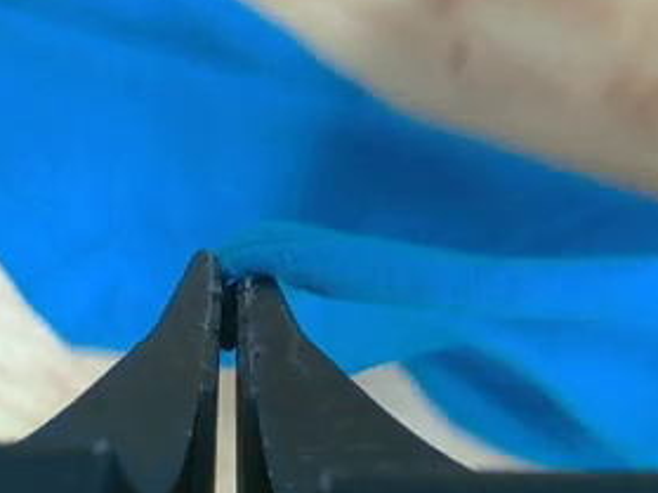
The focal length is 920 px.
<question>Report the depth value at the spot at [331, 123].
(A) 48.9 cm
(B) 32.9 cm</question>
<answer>(B)</answer>
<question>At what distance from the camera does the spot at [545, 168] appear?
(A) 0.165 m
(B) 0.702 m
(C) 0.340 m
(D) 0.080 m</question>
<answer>(C)</answer>
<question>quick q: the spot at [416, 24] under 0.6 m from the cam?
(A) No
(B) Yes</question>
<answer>(B)</answer>
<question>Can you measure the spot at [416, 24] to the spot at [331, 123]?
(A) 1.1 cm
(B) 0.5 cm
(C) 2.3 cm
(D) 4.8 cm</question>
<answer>(D)</answer>
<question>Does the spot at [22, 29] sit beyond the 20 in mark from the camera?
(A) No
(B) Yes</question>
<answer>(A)</answer>
